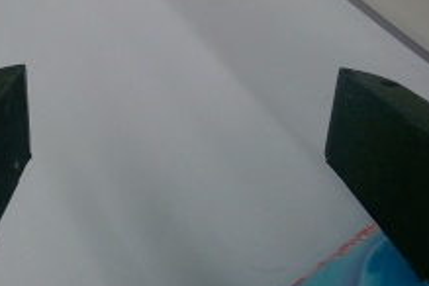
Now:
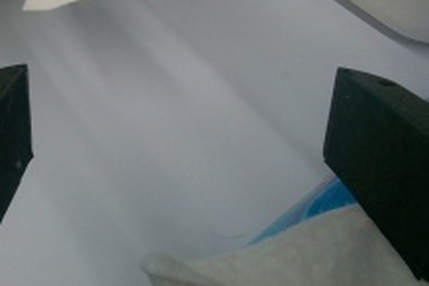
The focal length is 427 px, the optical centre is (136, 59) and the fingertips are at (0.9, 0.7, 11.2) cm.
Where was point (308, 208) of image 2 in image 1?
[367, 263]
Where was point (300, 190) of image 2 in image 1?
[343, 229]
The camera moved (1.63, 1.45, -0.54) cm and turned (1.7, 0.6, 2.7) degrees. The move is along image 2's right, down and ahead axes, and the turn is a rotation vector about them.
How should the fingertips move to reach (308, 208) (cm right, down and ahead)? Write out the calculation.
In image 1: (367, 263)
Lens distortion: small
With the camera's turn undone = (367, 263) rotated by (-1.7, -0.6, -2.7) degrees = (374, 266)
Parallax in x = 374 − 308 = 66 px
Pixels from centre = 374 − 136 = 238 px
Depth = (focal length × move right − pixels from centre × move ahead) ÷ parallax = (427 × 1.63 − 238 × (-0.54)) ÷ 66 = (696.01 − (-128.52)) ÷ 66 = 824.53 ÷ 66 = 12.5 cm
Right of the camera = (x − centre x) × depth ÷ focal length = (308 − 136) × 12.5 ÷ 427 = 5.0 cm
Down from the camera = (y − centre y) × depth ÷ focal length = (208 − 59) × 12.5 ÷ 427 = 4.4 cm
Offset = (right, down, depth) − fingertips = (5.0, 4.4, 12.5) − (0.9, 0.7, 11.2) = (4.1, 3.7, 1.3) cm
If I closed now, would that point be between the fingertips? no
